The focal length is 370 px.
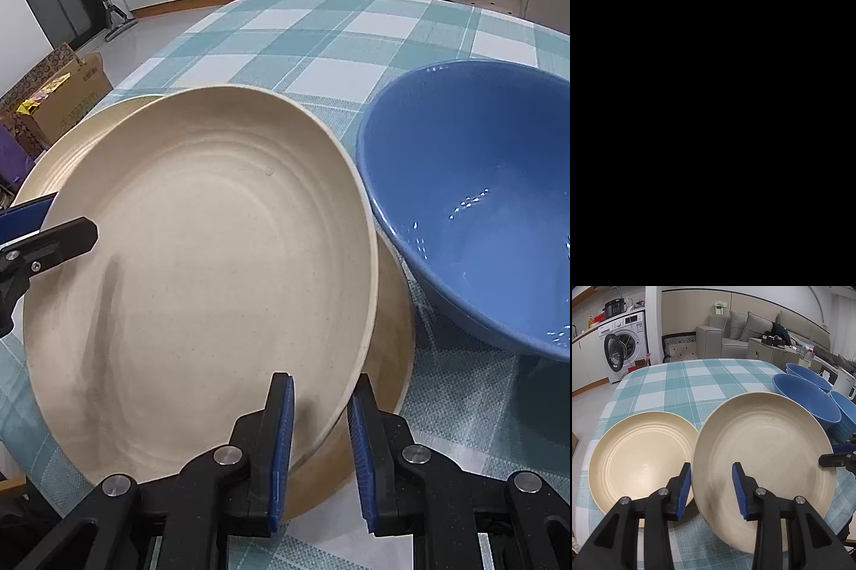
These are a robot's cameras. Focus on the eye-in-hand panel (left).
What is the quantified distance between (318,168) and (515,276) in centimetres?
11.7

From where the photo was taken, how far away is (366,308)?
0.369 ft

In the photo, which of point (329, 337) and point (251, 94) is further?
point (251, 94)

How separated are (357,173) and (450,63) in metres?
0.104

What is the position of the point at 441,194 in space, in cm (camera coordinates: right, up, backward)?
(8.1, 4.8, -17.7)

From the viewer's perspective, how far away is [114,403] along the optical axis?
0.547ft

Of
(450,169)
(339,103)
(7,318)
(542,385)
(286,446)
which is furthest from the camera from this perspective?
(339,103)

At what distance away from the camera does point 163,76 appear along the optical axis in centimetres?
38.0

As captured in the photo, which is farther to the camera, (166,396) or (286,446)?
(166,396)

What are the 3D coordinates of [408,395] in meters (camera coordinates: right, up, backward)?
(0.060, -0.054, -0.167)

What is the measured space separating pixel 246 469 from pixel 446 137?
17.9cm

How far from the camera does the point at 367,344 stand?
108mm

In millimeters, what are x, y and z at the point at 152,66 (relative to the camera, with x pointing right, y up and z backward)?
(-182, 290, -406)

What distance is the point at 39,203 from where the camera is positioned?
0.177 metres

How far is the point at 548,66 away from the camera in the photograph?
272mm

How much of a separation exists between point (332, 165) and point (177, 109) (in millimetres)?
93

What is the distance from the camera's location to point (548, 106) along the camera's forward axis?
0.493ft

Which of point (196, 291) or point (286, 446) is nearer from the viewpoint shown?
point (286, 446)

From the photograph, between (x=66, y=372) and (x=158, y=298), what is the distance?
7.3cm

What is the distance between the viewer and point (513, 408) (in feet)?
0.492

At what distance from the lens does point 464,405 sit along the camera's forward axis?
0.516 feet

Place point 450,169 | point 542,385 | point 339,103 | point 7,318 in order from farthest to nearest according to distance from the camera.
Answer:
point 339,103, point 450,169, point 542,385, point 7,318

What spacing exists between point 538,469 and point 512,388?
46 millimetres
